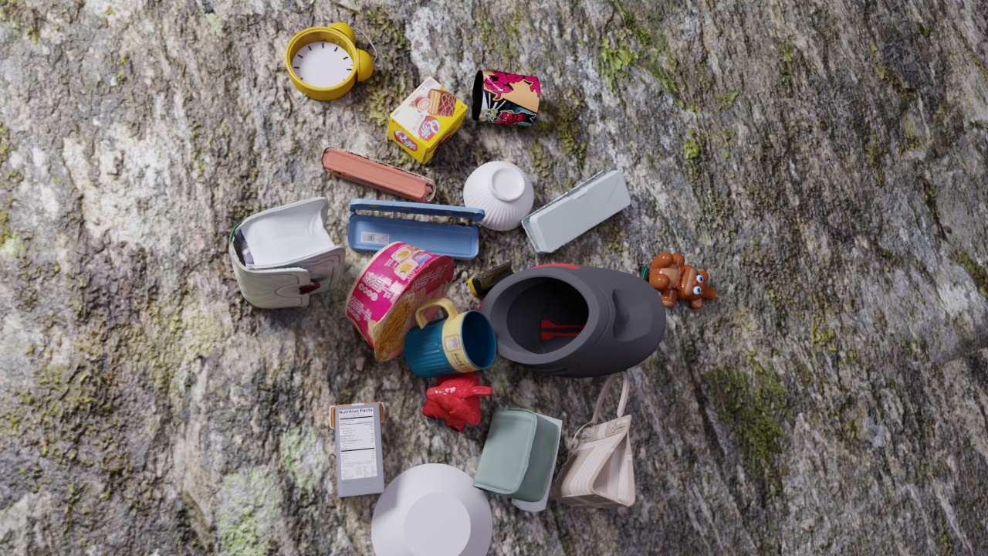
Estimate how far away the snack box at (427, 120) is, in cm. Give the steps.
Endpoints: (450, 92), (400, 146)
True size ≈ 12.0 cm
Apparent size = √((450 − 400)² + (146 − 92)²) = 74 px
Focal length ≈ 710 px
Depth = focal length × true size ÷ apparent size = 710 × 12.0 ÷ 74 = 115.1 cm
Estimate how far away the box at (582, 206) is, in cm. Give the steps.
Endpoints: (529, 240), (625, 182)
True size ≈ 18.6 cm
Apparent size = √((625 − 529)² + (240 − 182)²) = 112 px
Depth = focal length × true size ÷ apparent size = 710 × 18.6 ÷ 112 = 117.9 cm
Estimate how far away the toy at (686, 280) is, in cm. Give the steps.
Endpoints: (647, 280), (708, 280)
True size ≈ 10.2 cm
Apparent size = 708 − 647 = 61 px
Depth = focal length × true size ÷ apparent size = 710 × 10.2 ÷ 61 = 118.7 cm
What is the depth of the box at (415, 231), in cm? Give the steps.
Endpoints: (348, 223), (479, 234)
True size ≈ 20.3 cm
Apparent size = √((479 − 348)² + (234 − 223)²) = 131 px
Depth = focal length × true size ÷ apparent size = 710 × 20.3 ÷ 131 = 110.0 cm
